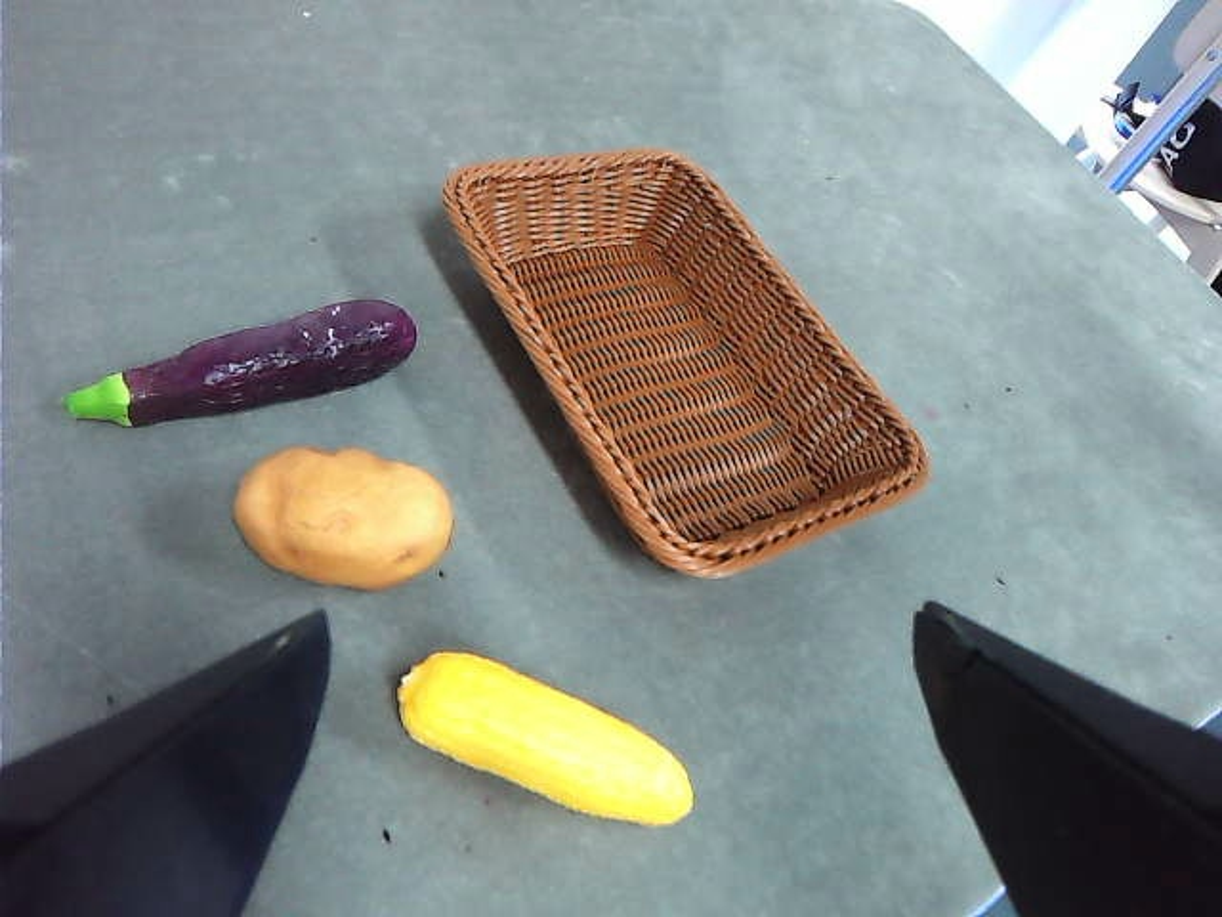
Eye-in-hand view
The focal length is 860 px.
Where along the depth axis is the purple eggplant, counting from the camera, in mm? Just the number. 435
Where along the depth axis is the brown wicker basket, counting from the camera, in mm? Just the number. 572
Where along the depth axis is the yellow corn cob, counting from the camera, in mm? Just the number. 365
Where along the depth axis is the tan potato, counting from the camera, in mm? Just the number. 375
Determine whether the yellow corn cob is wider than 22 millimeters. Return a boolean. True
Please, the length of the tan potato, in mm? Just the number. 94
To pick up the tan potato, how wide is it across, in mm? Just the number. 61
